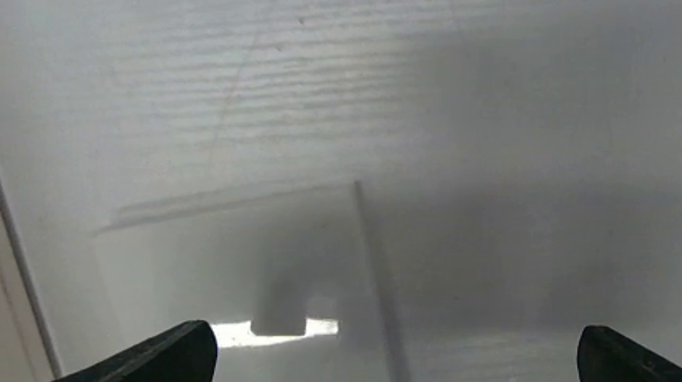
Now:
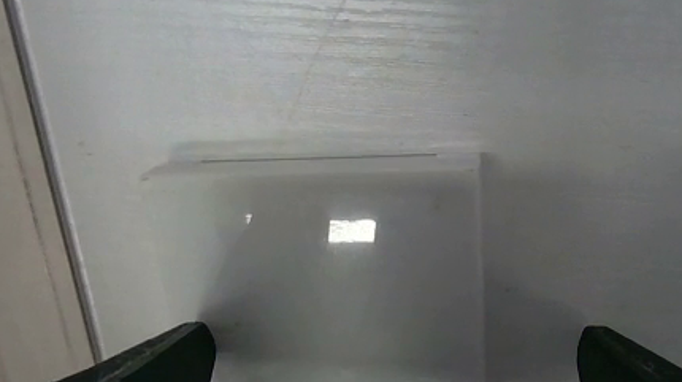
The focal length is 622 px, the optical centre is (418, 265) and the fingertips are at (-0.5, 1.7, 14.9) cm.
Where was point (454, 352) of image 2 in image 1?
[361, 343]
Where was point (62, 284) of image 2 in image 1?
[30, 337]
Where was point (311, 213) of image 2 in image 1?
[230, 242]
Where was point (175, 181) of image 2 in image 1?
[118, 234]
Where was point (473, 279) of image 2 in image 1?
[364, 279]
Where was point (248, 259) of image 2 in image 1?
[183, 287]
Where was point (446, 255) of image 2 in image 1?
[340, 262]
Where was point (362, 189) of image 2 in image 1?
[268, 218]
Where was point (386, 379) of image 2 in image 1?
[309, 373]
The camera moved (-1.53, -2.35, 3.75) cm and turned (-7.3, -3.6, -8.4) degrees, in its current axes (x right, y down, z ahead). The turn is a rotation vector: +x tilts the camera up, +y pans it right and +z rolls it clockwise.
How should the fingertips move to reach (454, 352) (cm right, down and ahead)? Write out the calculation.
Match in image 1: (361, 343)
Lens distortion: small
Corrected for the turn = (361, 343) rotated by (7.3, 3.6, 8.4) degrees = (396, 257)
Disparity in y = 257 − 352 = -95 px
Pixels from centre = 257 − 265 = -8 px
Depth = (focal length × move down − pixels from centre × move ahead) ÷ disparity = (622 × (-2.35) − (-8) × 3.75) ÷ (-95) = (-1461.7 − (-30)) ÷ (-95) = -1431.7 ÷ (-95) = 15.1 cm
Right of the camera = (x − centre x) × depth ÷ focal length = (454 − 418) × 15.1 ÷ 622 = 0.9 cm
Down from the camera = (y − centre y) × depth ÷ focal length = (352 − 265) × 15.1 ÷ 622 = 2.1 cm
From the fingertips = (right, down, depth) − fingertips = (0.9, 2.1, 15.1) − (-0.5, 1.7, 14.9) = (1.4, 0.4, 0.2) cm
Between the fingers? yes
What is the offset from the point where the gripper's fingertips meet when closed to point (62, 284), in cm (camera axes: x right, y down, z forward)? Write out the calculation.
Match in image 1: (30, 337)
Lens distortion: small
Corrected for the turn = (30, 337) rotated by (7.3, 3.6, 8.4) degrees = (82, 204)
Disparity in y = 204 − 284 = -80 px
Pixels from centre = 204 − 265 = -61 px
Depth = (focal length × move down − pixels from centre × move ahead) ÷ disparity = (622 × (-2.35) − (-61) × 3.75) ÷ (-80) = (-1461.7 − (-228.75)) ÷ (-80) = -1232.95 ÷ (-80) = 15.4 cm
Right of the camera = (x − centre x) × depth ÷ focal length = (62 − 418) × 15.4 ÷ 622 = -8.8 cm
Down from the camera = (y − centre y) × depth ÷ focal length = (284 − 265) × 15.4 ÷ 622 = 0.5 cm
From the fingertips = (right, down, depth) − fingertips = (-8.8, 0.5, 15.4) − (-0.5, 1.7, 14.9) = (-8.3, -1.2, 0.5) cm
Between the fingers? no
